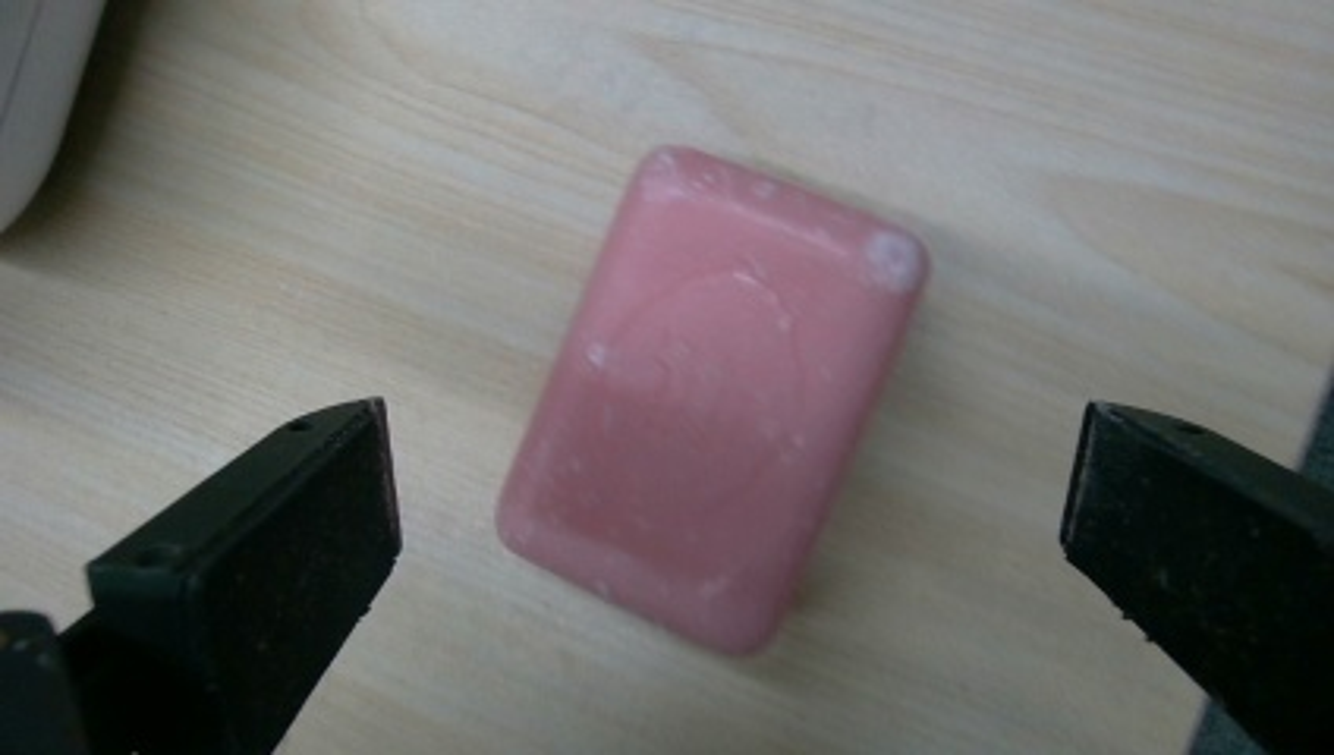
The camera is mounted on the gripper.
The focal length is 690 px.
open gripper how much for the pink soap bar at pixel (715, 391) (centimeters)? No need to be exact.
5 cm
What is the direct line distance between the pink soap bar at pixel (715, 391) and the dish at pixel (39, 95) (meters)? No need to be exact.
0.14 m
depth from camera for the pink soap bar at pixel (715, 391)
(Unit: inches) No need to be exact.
4 in
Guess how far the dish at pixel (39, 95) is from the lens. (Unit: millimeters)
132 mm
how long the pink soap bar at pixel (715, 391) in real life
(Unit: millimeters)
75 mm
